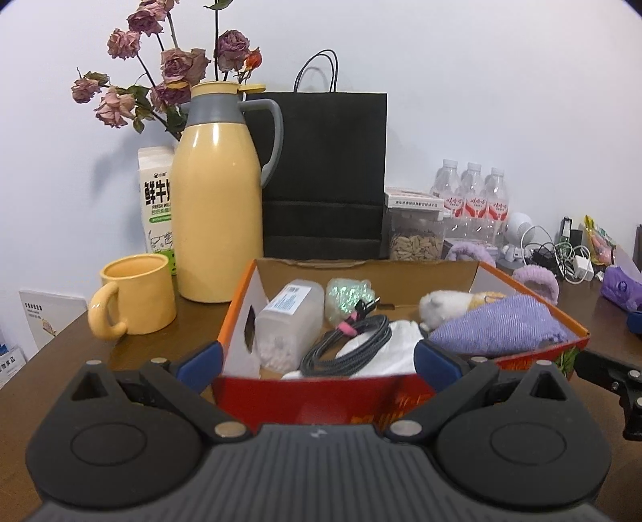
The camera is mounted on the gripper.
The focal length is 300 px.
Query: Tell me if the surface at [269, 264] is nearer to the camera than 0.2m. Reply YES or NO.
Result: NO
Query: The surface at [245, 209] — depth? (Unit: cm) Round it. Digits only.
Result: 40
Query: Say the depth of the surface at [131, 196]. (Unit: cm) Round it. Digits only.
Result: 61
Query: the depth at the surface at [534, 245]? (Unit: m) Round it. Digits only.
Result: 0.62
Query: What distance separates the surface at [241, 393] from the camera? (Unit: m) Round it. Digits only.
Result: 0.17
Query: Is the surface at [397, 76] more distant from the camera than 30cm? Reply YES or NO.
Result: YES
